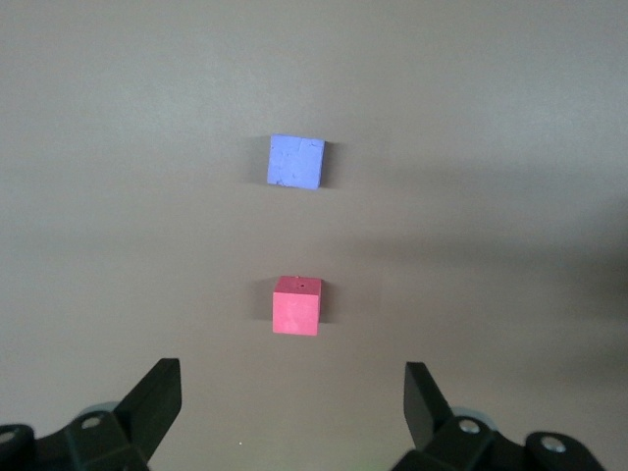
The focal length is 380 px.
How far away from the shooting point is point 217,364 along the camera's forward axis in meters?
0.596

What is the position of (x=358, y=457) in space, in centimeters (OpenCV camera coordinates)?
(6.9, 36.2, 62.7)

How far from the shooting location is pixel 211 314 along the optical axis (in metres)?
0.574

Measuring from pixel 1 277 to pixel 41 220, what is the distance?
12.1 centimetres

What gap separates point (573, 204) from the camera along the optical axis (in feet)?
1.645

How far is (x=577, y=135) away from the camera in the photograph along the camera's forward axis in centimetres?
47.9

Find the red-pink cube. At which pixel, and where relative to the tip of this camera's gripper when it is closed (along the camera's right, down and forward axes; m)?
(296, 305), offset (-0.016, 0.024, 0.334)

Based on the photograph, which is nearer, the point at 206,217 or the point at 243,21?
the point at 243,21

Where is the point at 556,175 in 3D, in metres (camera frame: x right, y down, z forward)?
(0.313, -0.084, 0.493)

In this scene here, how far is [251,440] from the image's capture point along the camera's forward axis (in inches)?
24.83

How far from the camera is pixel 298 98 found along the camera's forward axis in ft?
1.599

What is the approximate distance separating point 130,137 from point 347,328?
1.334 ft

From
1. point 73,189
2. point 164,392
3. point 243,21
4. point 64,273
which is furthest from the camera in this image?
point 64,273

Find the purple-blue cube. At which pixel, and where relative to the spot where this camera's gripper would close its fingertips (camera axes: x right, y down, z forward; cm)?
(296, 162), offset (-1.4, -15.4, 28.6)

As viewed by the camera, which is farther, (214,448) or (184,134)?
(214,448)

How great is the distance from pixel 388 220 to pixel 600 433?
479 millimetres

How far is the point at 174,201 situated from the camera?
53.1 cm

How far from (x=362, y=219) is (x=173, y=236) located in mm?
271

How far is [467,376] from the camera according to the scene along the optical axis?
22.68 inches
